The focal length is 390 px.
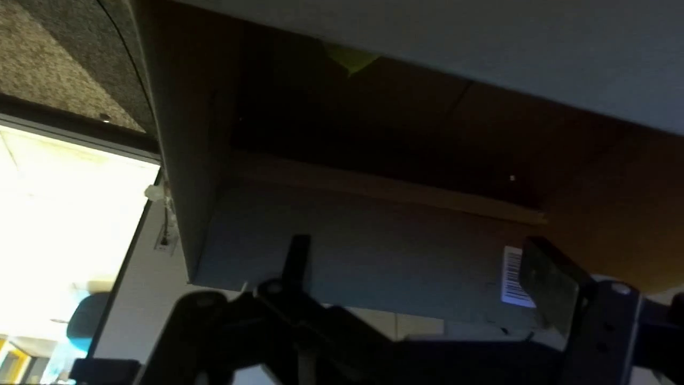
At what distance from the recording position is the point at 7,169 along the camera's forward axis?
71.79 inches

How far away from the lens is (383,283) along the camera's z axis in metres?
0.467

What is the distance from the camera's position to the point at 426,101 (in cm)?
50.7

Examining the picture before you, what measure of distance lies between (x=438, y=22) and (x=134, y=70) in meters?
1.489

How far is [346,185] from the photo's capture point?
0.518 metres

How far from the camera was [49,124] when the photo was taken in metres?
1.599

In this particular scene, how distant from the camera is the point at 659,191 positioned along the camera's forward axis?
1.258 ft

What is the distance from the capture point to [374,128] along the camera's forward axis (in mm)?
555

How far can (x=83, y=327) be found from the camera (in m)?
2.149

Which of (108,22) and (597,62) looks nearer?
(597,62)

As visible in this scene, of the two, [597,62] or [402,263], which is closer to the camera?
[597,62]

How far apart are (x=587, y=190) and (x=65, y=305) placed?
316.9 cm

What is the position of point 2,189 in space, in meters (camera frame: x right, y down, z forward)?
(-1.676, -0.028, 1.928)

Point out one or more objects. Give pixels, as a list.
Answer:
- barcode label [513, 278]

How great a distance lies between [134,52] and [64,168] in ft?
2.765

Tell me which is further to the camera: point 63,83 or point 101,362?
point 63,83

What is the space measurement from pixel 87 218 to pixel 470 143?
7.076 ft

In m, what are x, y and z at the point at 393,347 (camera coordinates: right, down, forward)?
(0.011, 0.034, 0.087)
